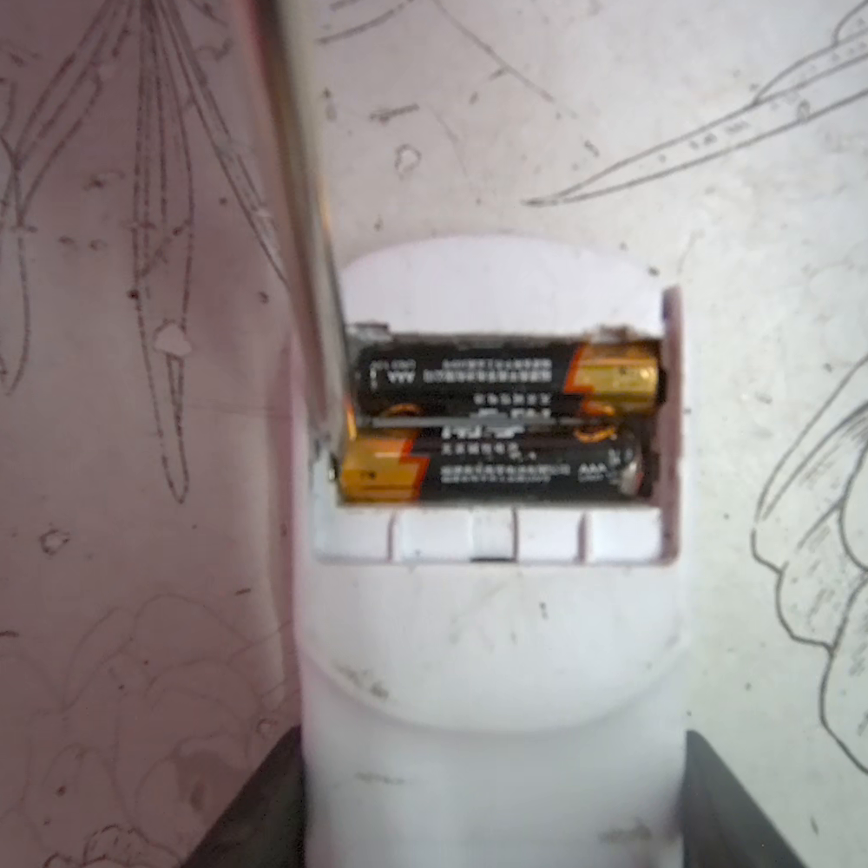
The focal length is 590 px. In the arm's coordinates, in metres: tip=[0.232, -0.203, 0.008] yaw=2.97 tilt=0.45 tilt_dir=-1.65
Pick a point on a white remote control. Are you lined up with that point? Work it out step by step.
White remote control: at (495, 782)
Where the gripper would land: (486, 772)
Gap right in the picture ≈ 0.002 m
Gap up in the picture ≈ 0.008 m
Picture right, in the arm's axes = (cos(yaw), sin(yaw)) = (cos(2.97), sin(2.97)) = (-0.985, 0.171)
Picture up, in the arm's axes = (-sin(yaw), cos(yaw)) = (-0.171, -0.985)
Move = gap right × picture right + gap up × picture up = 0.002 × (-0.985, 0.171) + 0.008 × (-0.171, -0.985) = (-0.003, -0.008) m
New position = tip + move = (0.232, -0.203) + (-0.003, -0.008) = (0.229, -0.211) m
Distance to move = √((-0.003)² + (-0.008)²) = 0.009 m
Lined up (within 0.02 m)? 0.009 < 0.02, so yes
